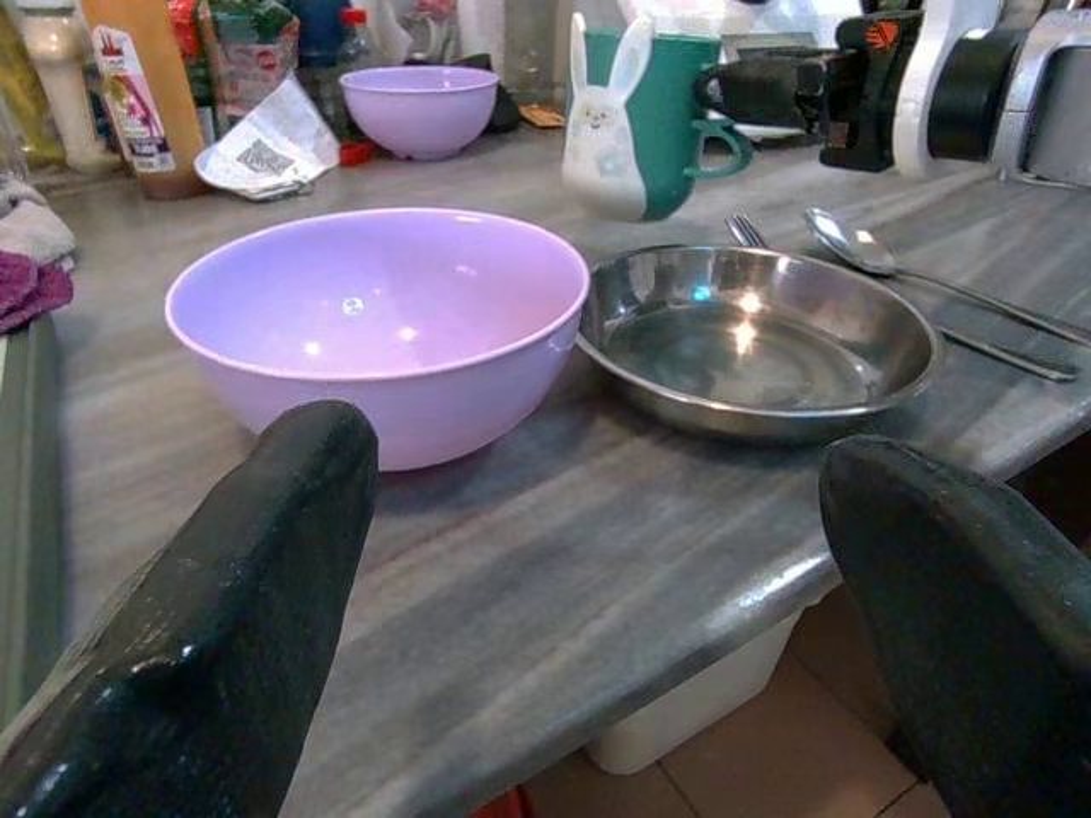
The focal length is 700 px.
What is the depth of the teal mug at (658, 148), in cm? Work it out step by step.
Real span ≈ 8.7 cm
Edges: (654, 219), (665, 37)
Span in pixels = sqrt((665 - 654)^2 + (219 - 37)^2) = 182 px
Distance = focal length * real span / span in pixels = 700 * 8.7 / 182 = 33.5 cm
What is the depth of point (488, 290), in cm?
29.7
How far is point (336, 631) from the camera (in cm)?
8.5
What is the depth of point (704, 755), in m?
0.890
